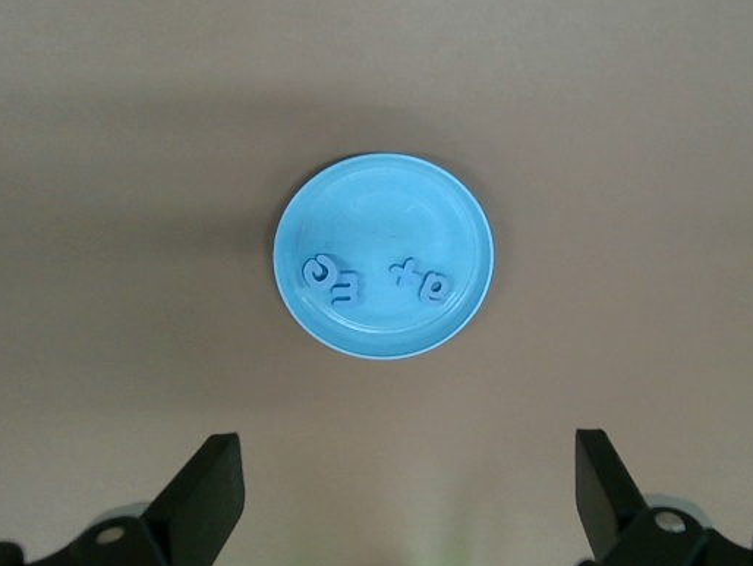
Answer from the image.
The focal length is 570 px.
Whether the blue plate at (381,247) is to the gripper's right. (yes/no) -> No
200 millimeters forward along the gripper axis — would that still leave it short of the blue plate? (yes/no) -> Yes
